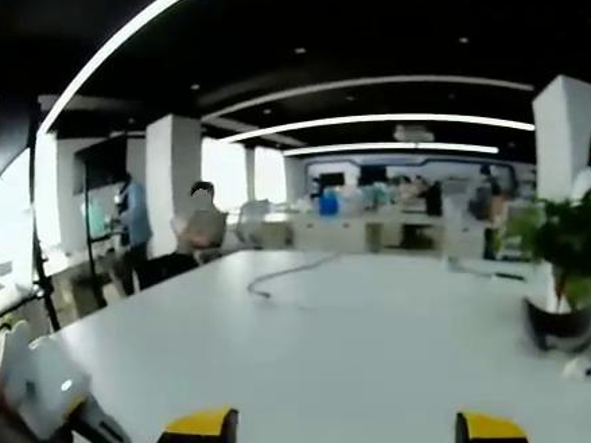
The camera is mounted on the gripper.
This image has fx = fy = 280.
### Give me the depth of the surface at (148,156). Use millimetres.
The camera is 4413 millimetres from the surface at (148,156).

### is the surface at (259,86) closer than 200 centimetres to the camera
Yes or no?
No.

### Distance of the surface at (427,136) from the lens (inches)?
About 195.7 inches from the camera.

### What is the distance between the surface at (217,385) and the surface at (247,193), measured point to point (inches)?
Roughly 212.5 inches in a straight line.

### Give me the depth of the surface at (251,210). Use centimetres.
Close to 370.8 centimetres.

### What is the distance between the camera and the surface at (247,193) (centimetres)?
The camera is 563.3 centimetres from the surface at (247,193).

